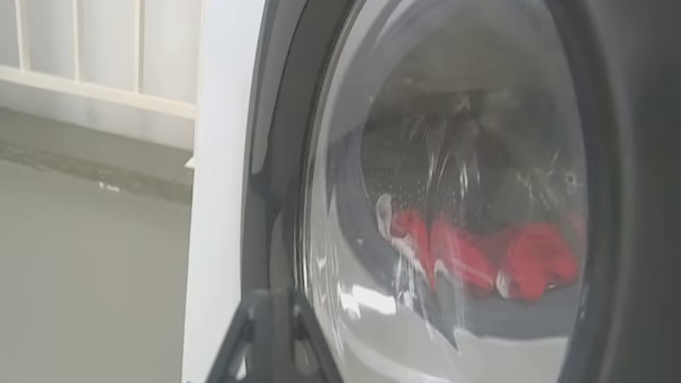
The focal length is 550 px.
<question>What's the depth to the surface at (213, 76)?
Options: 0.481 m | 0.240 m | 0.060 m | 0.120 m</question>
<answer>0.481 m</answer>
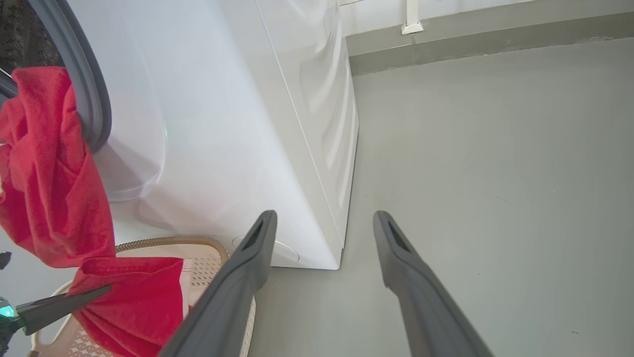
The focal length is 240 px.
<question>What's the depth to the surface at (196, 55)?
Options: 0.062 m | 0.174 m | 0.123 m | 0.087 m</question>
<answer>0.174 m</answer>
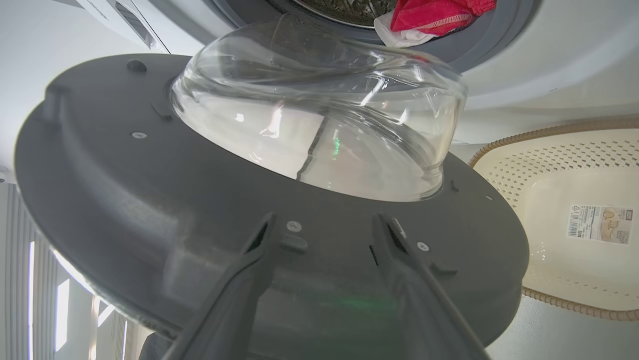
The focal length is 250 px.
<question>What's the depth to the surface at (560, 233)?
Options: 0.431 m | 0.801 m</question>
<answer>0.431 m</answer>
